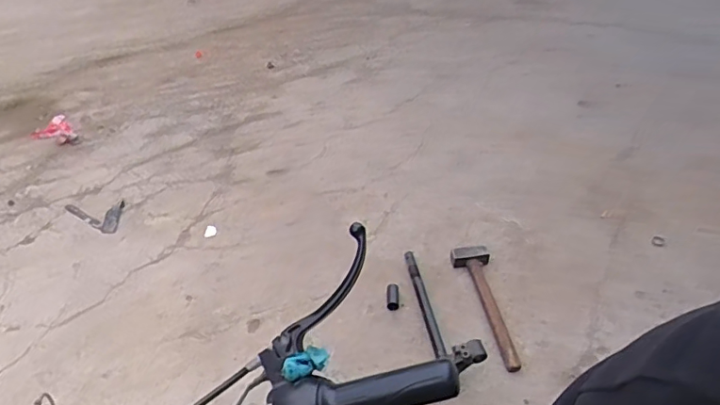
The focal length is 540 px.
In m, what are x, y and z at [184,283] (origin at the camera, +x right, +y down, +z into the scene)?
(-0.434, 0.201, 1.338)

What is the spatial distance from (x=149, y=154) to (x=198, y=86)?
0.56 m

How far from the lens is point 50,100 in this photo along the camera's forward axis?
7.225 ft

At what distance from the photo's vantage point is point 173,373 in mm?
1126

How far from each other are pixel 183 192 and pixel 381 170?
605mm

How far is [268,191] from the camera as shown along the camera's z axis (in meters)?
1.60

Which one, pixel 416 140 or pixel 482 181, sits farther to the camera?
pixel 416 140

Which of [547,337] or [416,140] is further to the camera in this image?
[416,140]

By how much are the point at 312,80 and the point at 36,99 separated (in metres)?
1.13

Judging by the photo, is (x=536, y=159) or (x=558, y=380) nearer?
(x=558, y=380)

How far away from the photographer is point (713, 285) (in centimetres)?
135.8

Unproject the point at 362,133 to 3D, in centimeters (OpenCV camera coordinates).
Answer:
(0.8, -24.3, 189.8)

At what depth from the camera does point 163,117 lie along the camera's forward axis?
202.6 centimetres

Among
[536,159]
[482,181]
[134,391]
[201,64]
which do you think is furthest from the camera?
[201,64]

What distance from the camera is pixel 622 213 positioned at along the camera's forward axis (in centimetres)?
154.5

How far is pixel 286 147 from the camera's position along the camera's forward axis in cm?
178.2

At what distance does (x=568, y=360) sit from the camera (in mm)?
1167

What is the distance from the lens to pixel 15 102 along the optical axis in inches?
86.53

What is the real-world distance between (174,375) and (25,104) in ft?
5.32

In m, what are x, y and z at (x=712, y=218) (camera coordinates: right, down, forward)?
(1.000, 0.044, 1.534)

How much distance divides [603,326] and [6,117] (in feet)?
7.20

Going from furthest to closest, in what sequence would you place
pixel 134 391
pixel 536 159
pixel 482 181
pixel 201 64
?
pixel 201 64 > pixel 536 159 > pixel 482 181 > pixel 134 391

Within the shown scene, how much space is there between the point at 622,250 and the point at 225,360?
1053 millimetres
